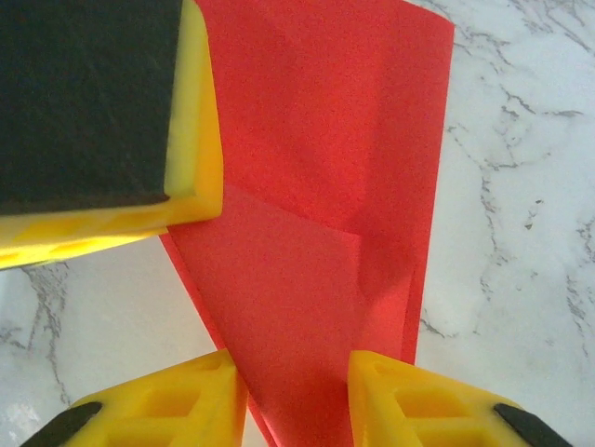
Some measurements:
Could you tell me how far apart the spot at pixel (511,235) and the spot at pixel (327,283) really are (millimetres)? No need to be exact. Leave out the unit.
65
how far away is the spot at pixel (442,57) from the spot at pixel (471,195)
Measure in millimetres. No need to be exact. Leave out the unit.
58
I want to know how far the spot at pixel (19,14) is from the camera. Measure in millimetres. No need to be exact. Leave out the unit.
38
how far away is the spot at pixel (232,185) from the camera in this shot
Measure in millimetres. No need to be exact. Leave out the unit.
118
Which is closer to the camera if you compare the spot at pixel (442,57) and the spot at pixel (511,235)?
spot at pixel (511,235)
Please estimate how far the spot at pixel (232,185) lies from the spot at pixel (336,206). Measure in millimetres. No need to be exact. Leave out the unit.
34
